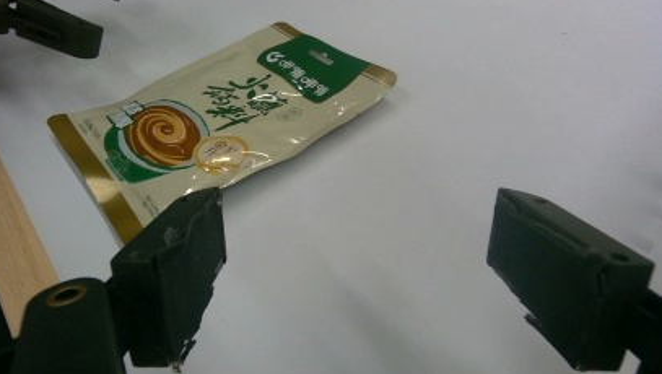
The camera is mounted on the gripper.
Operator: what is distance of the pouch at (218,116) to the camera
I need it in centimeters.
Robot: 21.2
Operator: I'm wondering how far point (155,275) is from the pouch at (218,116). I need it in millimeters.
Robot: 164
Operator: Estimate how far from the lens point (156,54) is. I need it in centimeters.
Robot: 27.0
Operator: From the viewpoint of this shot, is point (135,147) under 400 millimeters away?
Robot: yes
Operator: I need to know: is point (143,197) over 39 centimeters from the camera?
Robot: no
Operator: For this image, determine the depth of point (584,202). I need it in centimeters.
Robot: 19.3
